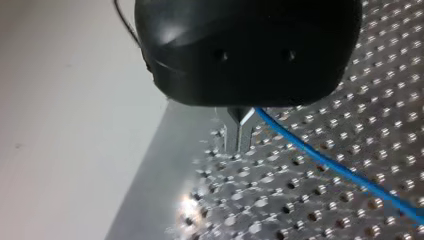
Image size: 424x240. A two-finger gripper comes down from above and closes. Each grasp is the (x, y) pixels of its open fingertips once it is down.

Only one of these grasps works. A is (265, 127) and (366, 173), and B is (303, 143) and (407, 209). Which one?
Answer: A

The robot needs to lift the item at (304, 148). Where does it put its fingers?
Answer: [[313, 185], [340, 141]]

